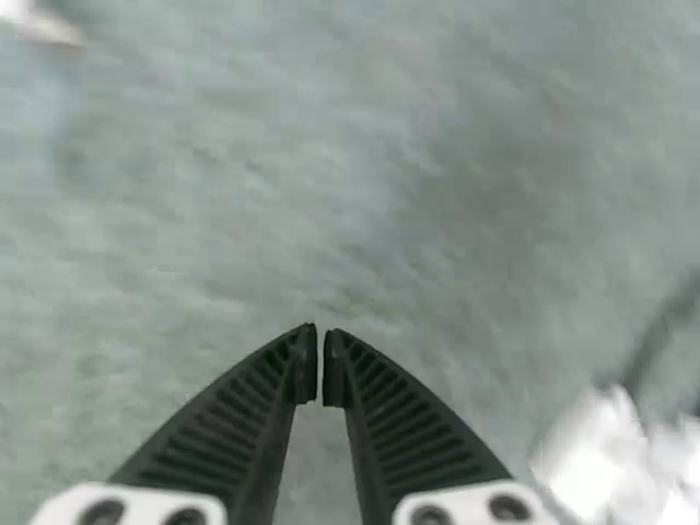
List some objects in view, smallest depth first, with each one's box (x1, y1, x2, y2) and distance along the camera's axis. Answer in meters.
white object: [30, 483, 226, 525]; 0.070 m
white object: [530, 386, 648, 524]; 0.247 m

